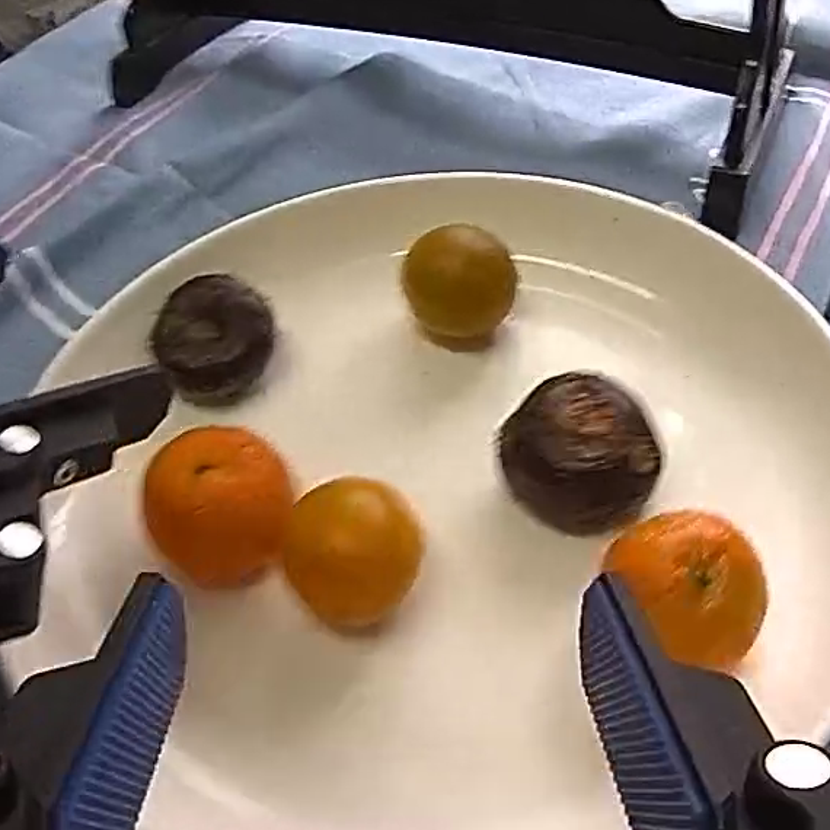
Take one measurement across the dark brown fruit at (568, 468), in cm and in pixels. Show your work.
Physical size ≈ 4.3 cm
Endpoints: (528, 509), (636, 401)
Size in pixels = √((636 - 528)² + (509 - 401)²) = 153 px
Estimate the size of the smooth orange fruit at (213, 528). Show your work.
Physical size ≈ 4.4 cm
Endpoints: (209, 587), (221, 428)
Size in pixels = √((221 - 209)² + (587 - 428)²) = 159 px
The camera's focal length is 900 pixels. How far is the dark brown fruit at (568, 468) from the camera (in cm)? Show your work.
Distance from the camera = focal length · physical size / size in pixels = 900 · 4.3 / 153 = 25.3 cm
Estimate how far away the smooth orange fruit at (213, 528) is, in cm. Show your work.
Distance from the camera = focal length · physical size / size in pixels = 900 · 4.4 / 159 = 24.9 cm
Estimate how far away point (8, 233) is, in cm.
39.7
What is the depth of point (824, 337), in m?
0.249
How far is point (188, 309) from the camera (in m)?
0.294
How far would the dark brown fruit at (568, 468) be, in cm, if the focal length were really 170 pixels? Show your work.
Distance from the camera = focal length · physical size / size in pixels = 170 · 4.3 / 153 = 4.8 cm
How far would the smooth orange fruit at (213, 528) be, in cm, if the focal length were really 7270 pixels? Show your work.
Distance from the camera = focal length · physical size / size in pixels = 7270 · 4.4 / 159 = 201.2 cm
